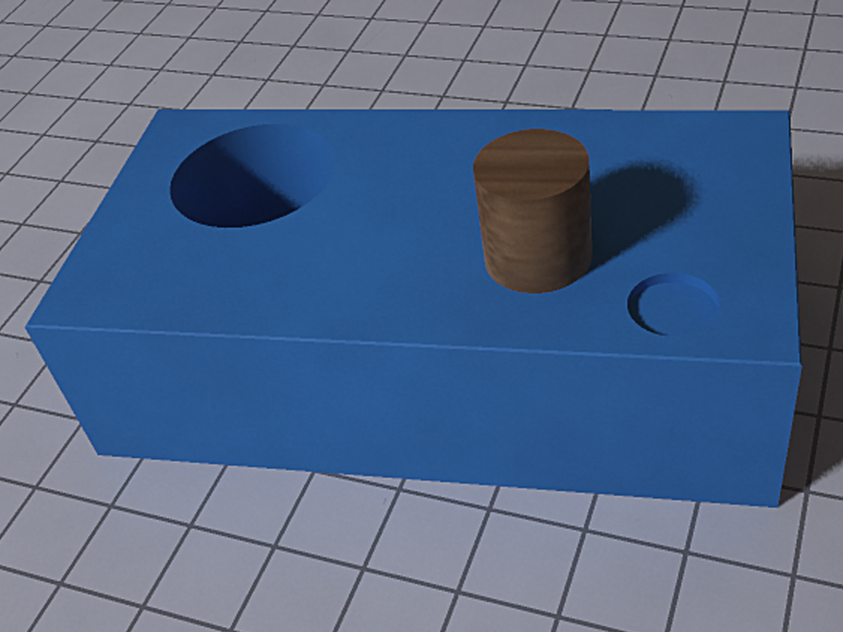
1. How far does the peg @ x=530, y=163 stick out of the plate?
2.8 cm
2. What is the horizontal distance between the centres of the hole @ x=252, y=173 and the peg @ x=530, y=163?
8.8 cm
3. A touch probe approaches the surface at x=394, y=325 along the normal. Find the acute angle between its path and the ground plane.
90 deg
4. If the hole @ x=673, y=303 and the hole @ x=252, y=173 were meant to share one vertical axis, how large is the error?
12.4 cm
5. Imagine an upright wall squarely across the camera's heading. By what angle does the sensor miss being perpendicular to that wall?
46 deg
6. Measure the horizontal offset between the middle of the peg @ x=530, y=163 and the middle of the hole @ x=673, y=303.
3.5 cm
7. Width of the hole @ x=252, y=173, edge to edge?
4.6 cm
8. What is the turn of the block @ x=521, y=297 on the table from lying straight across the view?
11 deg
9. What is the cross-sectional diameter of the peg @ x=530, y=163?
2.6 cm
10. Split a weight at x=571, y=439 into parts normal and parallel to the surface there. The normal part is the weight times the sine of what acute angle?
0 deg
